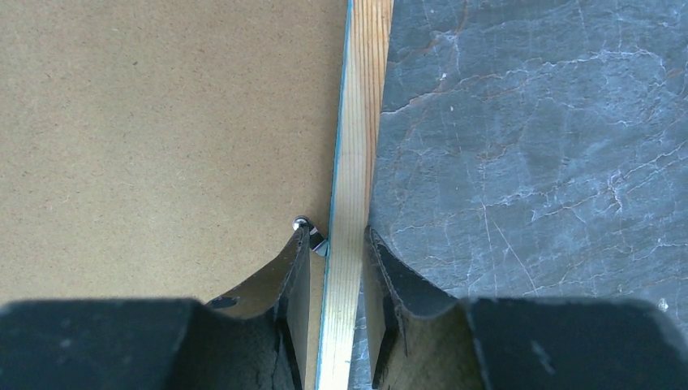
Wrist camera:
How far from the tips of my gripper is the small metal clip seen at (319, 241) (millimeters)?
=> 13 mm
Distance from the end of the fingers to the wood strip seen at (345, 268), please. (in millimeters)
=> 22 mm
